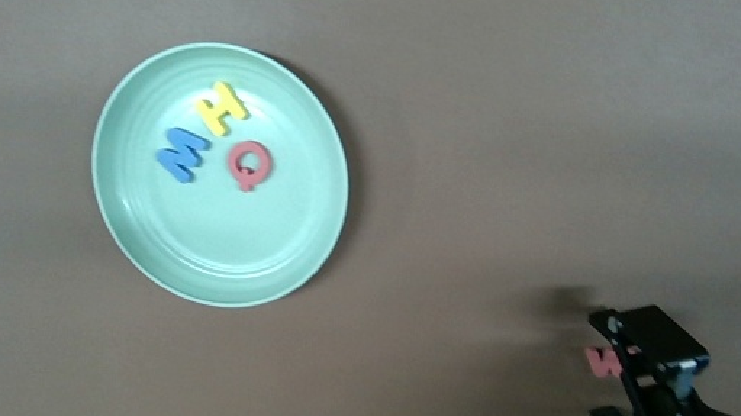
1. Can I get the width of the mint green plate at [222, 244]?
7.7 in
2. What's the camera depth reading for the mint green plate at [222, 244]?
18.1 in
